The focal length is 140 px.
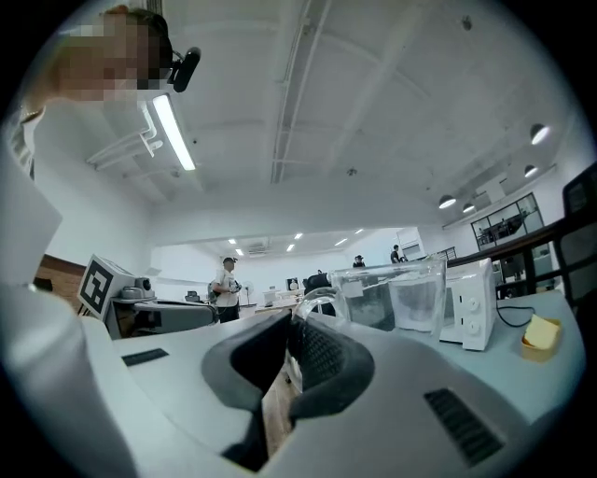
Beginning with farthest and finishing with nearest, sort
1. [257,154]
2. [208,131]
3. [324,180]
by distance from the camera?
1. [324,180]
2. [257,154]
3. [208,131]

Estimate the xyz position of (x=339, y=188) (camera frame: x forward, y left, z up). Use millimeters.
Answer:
(3486, -1079, 1291)

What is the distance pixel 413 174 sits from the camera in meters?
3.498

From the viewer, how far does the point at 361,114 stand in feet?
6.194

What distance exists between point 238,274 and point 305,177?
447.9 centimetres

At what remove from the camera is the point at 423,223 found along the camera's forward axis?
4.181 metres

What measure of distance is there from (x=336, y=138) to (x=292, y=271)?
4.900 metres

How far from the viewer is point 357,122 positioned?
2.042 metres

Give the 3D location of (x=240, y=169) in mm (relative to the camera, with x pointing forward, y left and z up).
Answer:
(2697, 1211, 1442)

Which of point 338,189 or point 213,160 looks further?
point 338,189

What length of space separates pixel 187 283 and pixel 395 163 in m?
7.094

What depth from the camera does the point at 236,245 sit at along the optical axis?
5.289 metres

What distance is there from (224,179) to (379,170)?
398.8 centimetres

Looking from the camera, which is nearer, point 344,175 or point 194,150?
point 194,150

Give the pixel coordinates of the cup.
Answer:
[410,294]

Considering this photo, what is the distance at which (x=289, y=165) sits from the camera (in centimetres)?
289.7

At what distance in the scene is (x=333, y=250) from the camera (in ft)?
20.192

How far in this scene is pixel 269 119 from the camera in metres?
1.757
